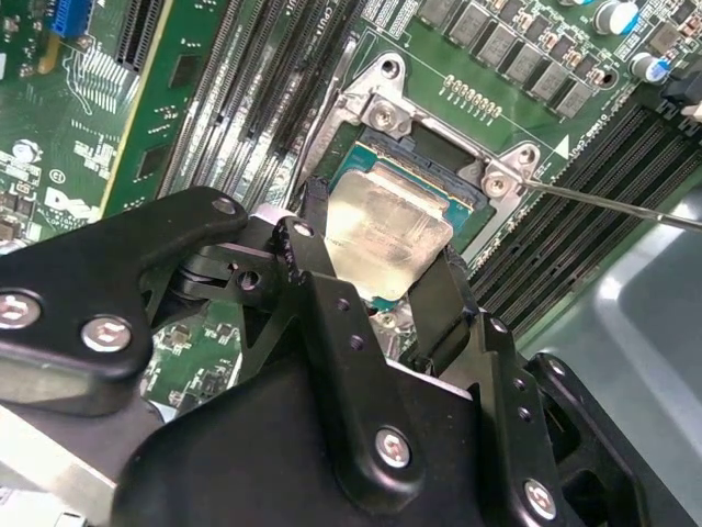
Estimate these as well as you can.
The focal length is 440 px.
The Euclidean distance from the cpu at pixel (387, 226) to the spot at (371, 204) measures 0.4 in.
The camera is separated from the thin locking lever at pixel (609, 205) by 6.1 in.
The camera is separated from the cpu at pixel (387, 226) by 5.6 in.
